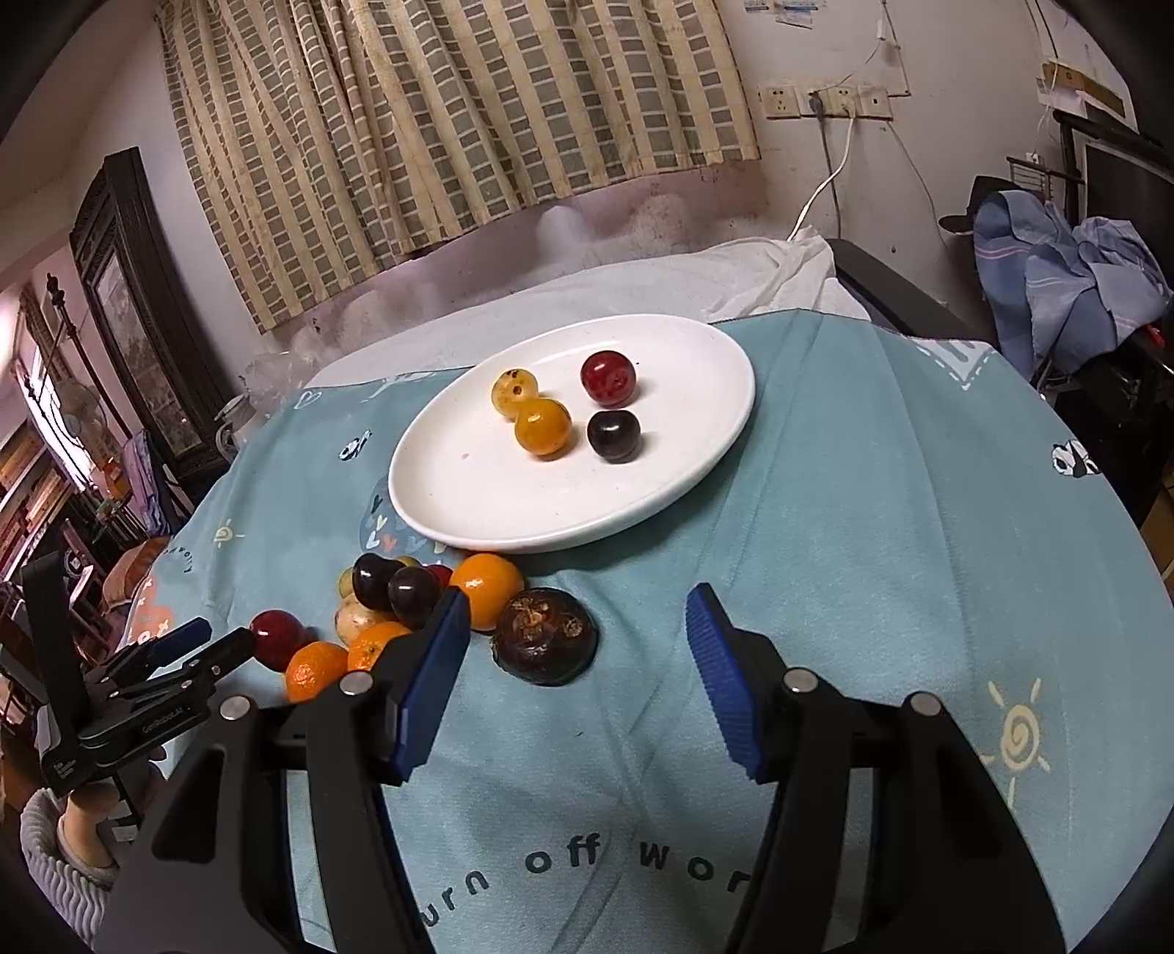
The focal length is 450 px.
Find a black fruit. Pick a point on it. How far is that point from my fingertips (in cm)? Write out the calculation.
Where the fingertips would meet: at (585, 603), depth: about 12.9 cm
Black fruit: at (615, 435), depth: about 26.4 cm
Forward = object depth - fingertip depth = 26.4 - 12.9 = 13.5 cm
Right of the fingertips: about 1.9 cm
Down from the fingertips: about -6.2 cm
Distance = sqrt(forward^2 + right^2 + down^2) = sqrt(13.5^2 + 1.9^2 + (-6.2)^2) = 15.0 cm
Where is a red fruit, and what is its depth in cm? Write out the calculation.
Pixel: (607, 376)
Opposite edges: (588, 356), (629, 398)
Size in the image = sqrt((629 - 588)^2 + (398 - 356)^2) = 59 px
Physical size: about 4.1 cm
Distance = focal length * physical size / size in the image = 450 * 4.1 / 59 = 31.3 cm
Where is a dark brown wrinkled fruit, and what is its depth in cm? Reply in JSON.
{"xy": [545, 637], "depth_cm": 18.3}
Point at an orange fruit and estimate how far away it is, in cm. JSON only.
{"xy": [544, 428], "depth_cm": 28.3}
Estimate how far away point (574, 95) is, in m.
0.671
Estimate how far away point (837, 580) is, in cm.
16.1
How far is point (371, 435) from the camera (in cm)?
41.9
